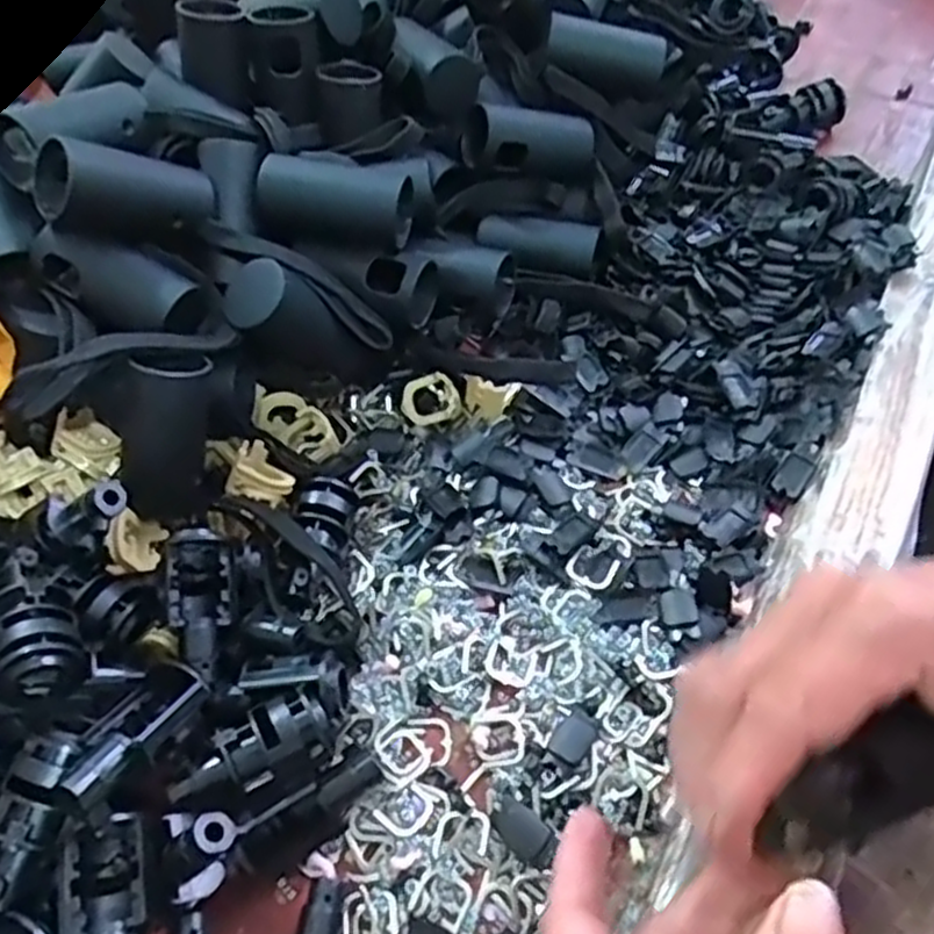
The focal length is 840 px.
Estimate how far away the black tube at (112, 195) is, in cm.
33.3
